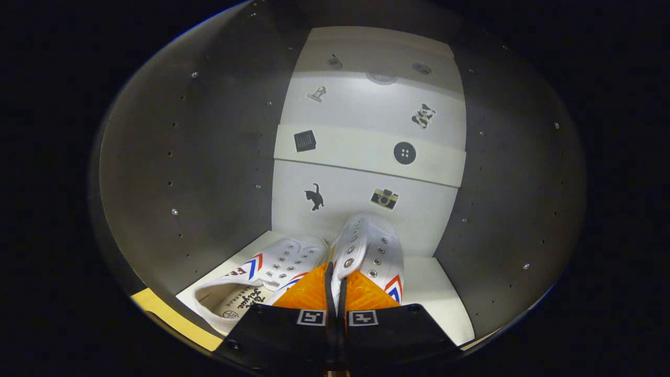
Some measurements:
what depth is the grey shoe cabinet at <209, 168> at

15.2 centimeters

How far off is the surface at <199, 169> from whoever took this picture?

13.7 centimeters

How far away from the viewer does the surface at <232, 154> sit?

18.6 centimeters

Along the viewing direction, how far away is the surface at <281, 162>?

28.4 centimeters

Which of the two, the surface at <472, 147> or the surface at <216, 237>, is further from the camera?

the surface at <472, 147>

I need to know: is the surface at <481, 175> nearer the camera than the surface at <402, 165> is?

yes

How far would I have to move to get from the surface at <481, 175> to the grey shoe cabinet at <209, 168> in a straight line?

35.3 centimeters

